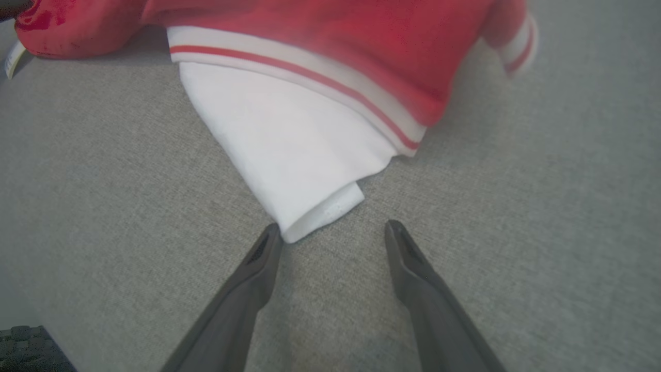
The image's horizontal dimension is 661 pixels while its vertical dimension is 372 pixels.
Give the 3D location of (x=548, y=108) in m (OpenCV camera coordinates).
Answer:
(0.099, -0.035, 0.114)

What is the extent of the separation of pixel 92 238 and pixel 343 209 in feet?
0.42

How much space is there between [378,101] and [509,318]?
8.9cm

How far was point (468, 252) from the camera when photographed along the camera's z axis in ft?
0.30

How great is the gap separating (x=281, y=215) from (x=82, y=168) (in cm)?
13.4

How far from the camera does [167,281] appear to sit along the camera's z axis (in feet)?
0.36

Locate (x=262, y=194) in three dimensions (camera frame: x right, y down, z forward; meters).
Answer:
(-0.027, 0.004, 0.103)

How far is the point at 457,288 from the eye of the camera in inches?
3.45

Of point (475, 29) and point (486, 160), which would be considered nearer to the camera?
point (475, 29)

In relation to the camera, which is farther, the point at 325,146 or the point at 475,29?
the point at 325,146

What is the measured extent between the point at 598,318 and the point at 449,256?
0.161 feet

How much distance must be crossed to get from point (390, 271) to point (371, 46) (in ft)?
0.27

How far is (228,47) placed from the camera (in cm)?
12.9

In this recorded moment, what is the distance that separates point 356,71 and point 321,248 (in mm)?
72

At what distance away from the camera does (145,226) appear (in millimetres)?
120

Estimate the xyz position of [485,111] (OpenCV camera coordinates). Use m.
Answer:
(0.070, -0.034, 0.116)

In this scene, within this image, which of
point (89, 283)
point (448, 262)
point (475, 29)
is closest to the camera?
point (475, 29)

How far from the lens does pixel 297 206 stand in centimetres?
9.6

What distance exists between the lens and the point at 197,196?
0.12 metres

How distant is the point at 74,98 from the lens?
0.549 feet

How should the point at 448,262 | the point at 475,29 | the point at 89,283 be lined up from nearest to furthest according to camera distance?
the point at 475,29, the point at 448,262, the point at 89,283

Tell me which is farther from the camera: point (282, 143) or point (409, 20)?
point (282, 143)

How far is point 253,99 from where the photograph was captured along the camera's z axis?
122 mm
